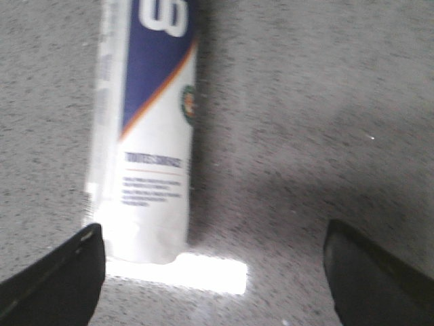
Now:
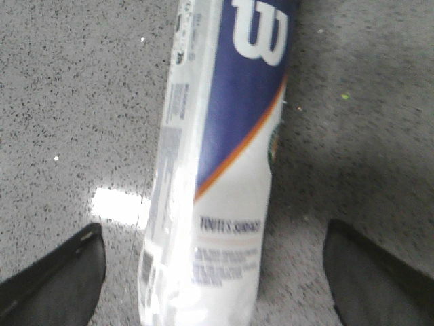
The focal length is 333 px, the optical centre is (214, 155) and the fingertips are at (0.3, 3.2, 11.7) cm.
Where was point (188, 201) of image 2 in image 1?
[114, 140]
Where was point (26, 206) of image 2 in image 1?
out of view
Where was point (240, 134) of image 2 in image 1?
[153, 87]
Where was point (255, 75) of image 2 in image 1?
[163, 43]
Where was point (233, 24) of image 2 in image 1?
[141, 6]
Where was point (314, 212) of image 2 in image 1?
[236, 165]
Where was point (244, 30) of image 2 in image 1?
[149, 10]
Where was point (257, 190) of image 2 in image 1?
[174, 132]
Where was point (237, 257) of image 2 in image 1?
[161, 184]
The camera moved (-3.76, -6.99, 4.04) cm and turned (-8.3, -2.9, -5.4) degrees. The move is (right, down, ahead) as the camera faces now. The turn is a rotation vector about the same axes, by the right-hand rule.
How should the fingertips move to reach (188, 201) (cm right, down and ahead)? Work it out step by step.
Match in image 1: (114, 140)
Lens distortion: small
Corrected for the turn = (114, 140) rotated by (8.3, 2.9, 5.4) degrees = (135, 83)
Disparity in y = 83 - 201 = -118 px
Pixels from centre = 83 - 155 = -72 px
Depth = (focal length · move down - pixels from centre · move ahead) / disparity = (333 · (-6.99) - (-72) · 4.04) / (-118) = (-2327.67 - (-290.88)) / (-118) = -2036.79 / (-118) = 17.3 cm
Right of the camera = (x - centre x) · depth / focal length = (188 - 214) · 17.3 / 333 = -1.4 cm
Down from the camera = (y - centre y) · depth / focal length = (201 - 155) · 17.3 / 333 = 2.4 cm
Offset = (right, down, depth) - fingertips = (-1.4, 2.4, 17.3) - (0.3, 3.2, 11.7) = (-1.7, -0.8, 5.6) cm
If I closed now, would that point be between the fingertips? no
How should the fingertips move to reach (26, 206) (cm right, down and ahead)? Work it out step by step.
Match in image 1: out of view, so can't triangulate
Depth by eye ≈ 27.6 cm
Right of the camera = (x - centre x) · depth / focal length = (26 - 214) · 27.6 / 333 = -15.6 cm
Down from the camera = (y - centre y) · depth / focal length = (206 - 155) · 27.6 / 333 = 4.2 cm
Offset = (right, down, depth) - fingertips = (-15.6, 4.2, 27.6) - (0.3, 3.2, 11.7) = (-15.9, 1.0, 15.9) cm
If I closed now, would that point be between the fingertips? no
